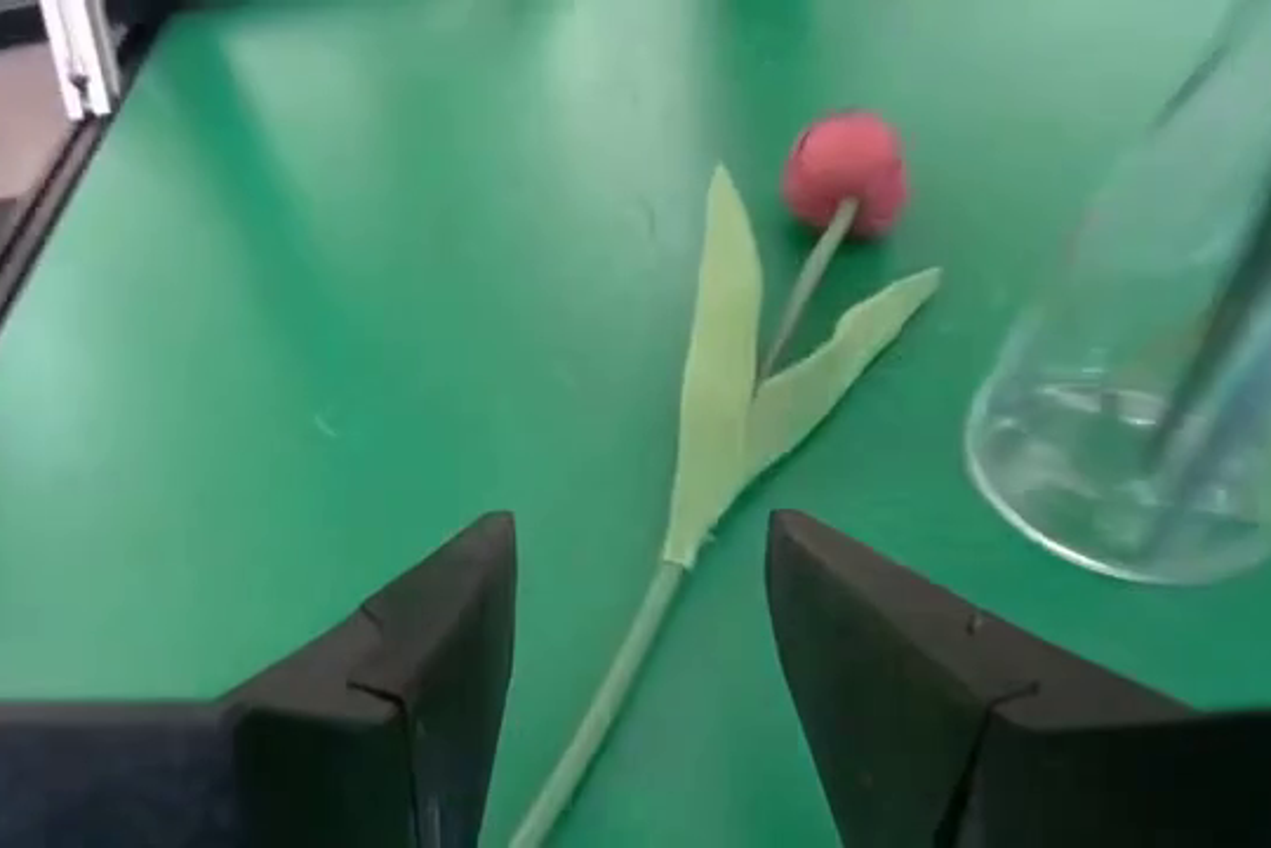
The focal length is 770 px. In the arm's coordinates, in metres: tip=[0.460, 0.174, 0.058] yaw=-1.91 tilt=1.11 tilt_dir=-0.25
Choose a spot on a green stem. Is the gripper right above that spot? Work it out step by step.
Green stem: pixel (610, 698)
Going straight down, the gripper lands at: (669, 720)
Offset right in the image ≈ -0.011 m
Offset up in the image ≈ 0.002 m
Image right, in the arm's axes = (cos(yaw), sin(yaw)) = (cos(-1.91), sin(-1.91)) = (-0.333, -0.943)
Image up, in the arm's axes = (-sin(yaw), cos(yaw)) = (0.943, -0.333)
Move = offset right × image right + offset up × image up = -0.011 × (-0.333, -0.943) + 0.002 × (0.943, -0.333) = (0.006, 0.010) m
Goal = tip + move = (0.460, 0.174) + (0.006, 0.010) = (0.466, 0.184) m
Distance to move = √(0.006² + 0.010²) = 0.012 m
Lined up (within 0.02 m)? 0.012 < 0.02, so yes
